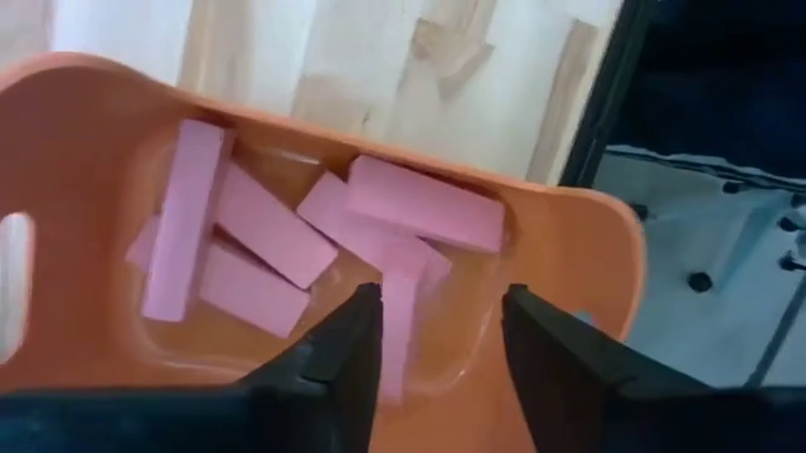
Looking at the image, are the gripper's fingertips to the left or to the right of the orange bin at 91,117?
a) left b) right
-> b
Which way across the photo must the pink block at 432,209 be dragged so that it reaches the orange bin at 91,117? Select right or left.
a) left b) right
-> a
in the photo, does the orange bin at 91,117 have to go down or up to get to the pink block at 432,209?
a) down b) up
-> a
